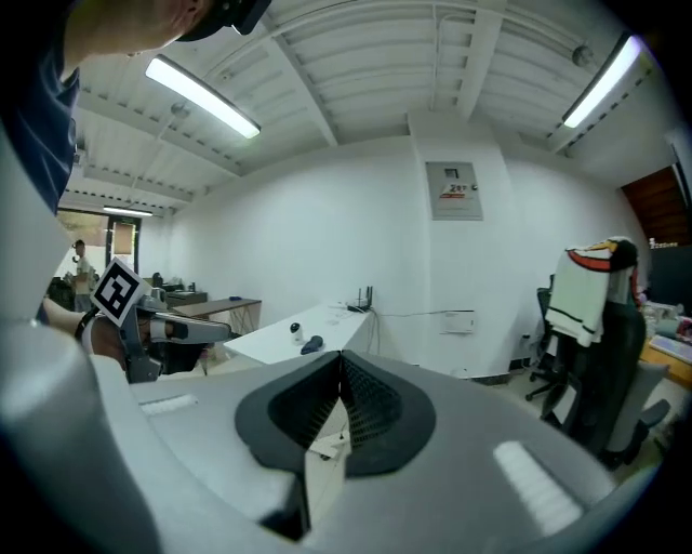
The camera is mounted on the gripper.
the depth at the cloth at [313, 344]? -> About 0.70 metres.
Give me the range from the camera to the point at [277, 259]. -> About 1.86 metres.
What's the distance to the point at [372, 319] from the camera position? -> About 1.50 metres.
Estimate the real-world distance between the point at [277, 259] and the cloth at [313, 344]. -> About 1.42 metres.
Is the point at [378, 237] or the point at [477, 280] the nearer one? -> The point at [477, 280].
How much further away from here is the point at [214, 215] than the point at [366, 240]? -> About 0.64 metres.
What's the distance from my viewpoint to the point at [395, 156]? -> About 1.43 metres.
